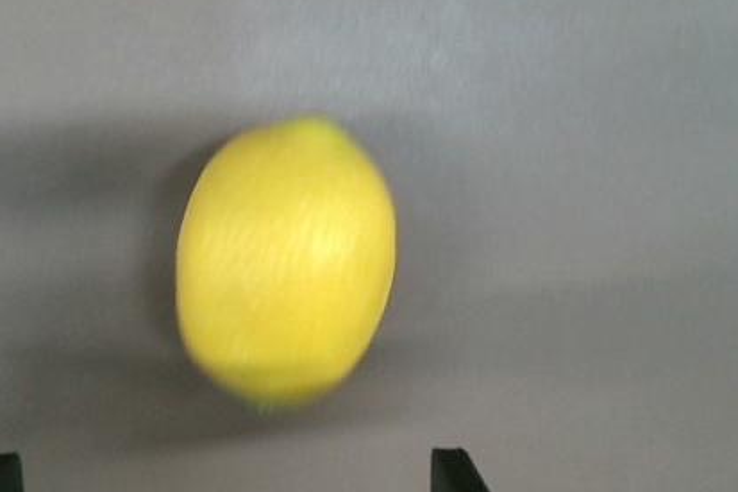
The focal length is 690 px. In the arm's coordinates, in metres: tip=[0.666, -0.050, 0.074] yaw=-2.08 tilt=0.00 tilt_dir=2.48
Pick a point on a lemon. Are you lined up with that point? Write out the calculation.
Lemon: pixel (285, 263)
Going straight down, the gripper lands at: (235, 402)
Error right in the picture ~ 0.015 m
Error up in the picture ~ 0.044 m
Picture right, in the arm's axes = (cos(yaw), sin(yaw)) = (cos(-2.08), sin(-2.08)) = (-0.487, -0.873)
Picture up, in the arm's axes = (-sin(yaw), cos(yaw)) = (0.873, -0.487)
Move = error right * picture right + error up * picture up = 0.015 * (-0.487, -0.873) + 0.044 * (0.873, -0.487) = (0.031, -0.035) m
Goal = tip + move = (0.666, -0.050) + (0.031, -0.035) = (0.697, -0.085) m
Distance to move = sqrt(0.031**2 + (-0.035)**2) = 0.047 m
Lined up (within 0.02 m)? 0.047 >= 0.02, so no
